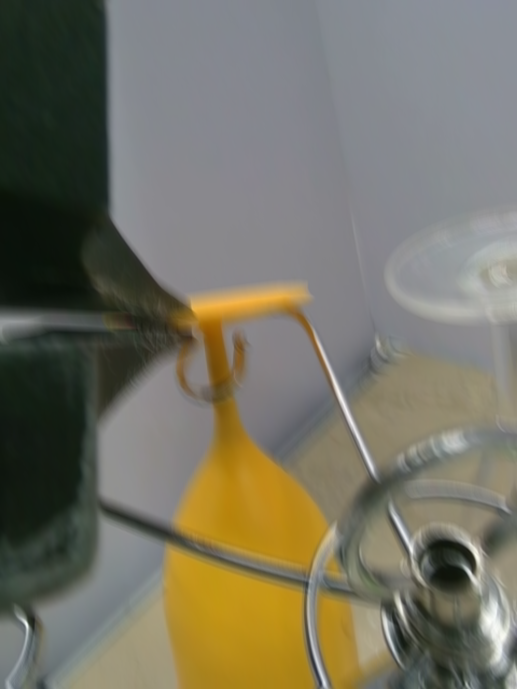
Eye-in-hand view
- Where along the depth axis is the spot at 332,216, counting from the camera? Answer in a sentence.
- Measured from the camera, the spot at 332,216 is 57.2 cm away.
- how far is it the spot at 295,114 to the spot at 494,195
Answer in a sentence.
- Going straight from the spot at 295,114 to the spot at 494,195 covers 24.2 cm.
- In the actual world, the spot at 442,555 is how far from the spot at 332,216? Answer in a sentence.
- The distance of the spot at 442,555 from the spot at 332,216 is about 55.1 cm.
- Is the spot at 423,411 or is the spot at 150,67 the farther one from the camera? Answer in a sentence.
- Looking at the spot at 423,411 and the spot at 150,67, the one further back is the spot at 423,411.
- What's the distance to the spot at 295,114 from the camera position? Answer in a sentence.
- The image puts the spot at 295,114 at a depth of 48.9 cm.
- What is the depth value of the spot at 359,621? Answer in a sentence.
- The spot at 359,621 lies at roughly 36.8 cm from the camera.
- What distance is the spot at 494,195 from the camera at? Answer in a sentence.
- Seen from the camera, the spot at 494,195 lies at a depth of 44.9 cm.
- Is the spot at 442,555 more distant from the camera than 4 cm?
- Yes.
